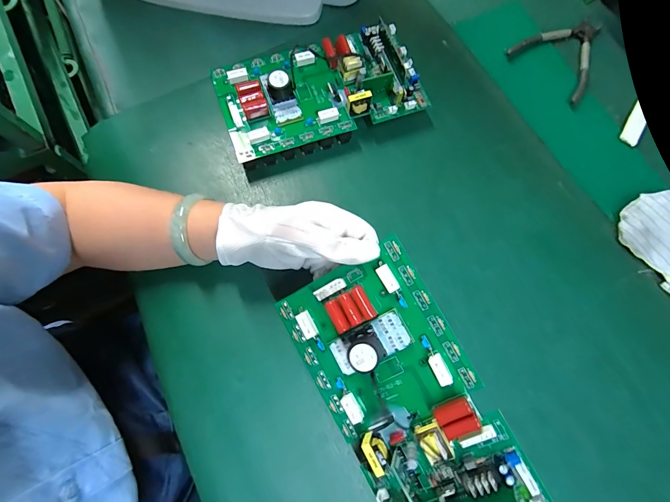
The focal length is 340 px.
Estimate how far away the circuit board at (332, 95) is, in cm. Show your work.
Edge pixels: (224, 119), (413, 62)
True size across the line of sight ≈ 23.4 cm
Size in the image = sqrt((413 - 224)^2 + (119 - 62)^2) = 197 px
Distance from the camera = focal length * true size / size in the image = 340 * 23.4 / 197 = 40.4 cm
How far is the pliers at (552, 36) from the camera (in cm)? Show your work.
Edge pixels: (508, 47), (580, 101)
True size across the line of sight ≈ 12.0 cm
Size in the image = sqrt((580 - 508)^2 + (101 - 47)^2) = 90 px
Distance from the camera = focal length * true size / size in the image = 340 * 12.0 / 90 = 45.3 cm
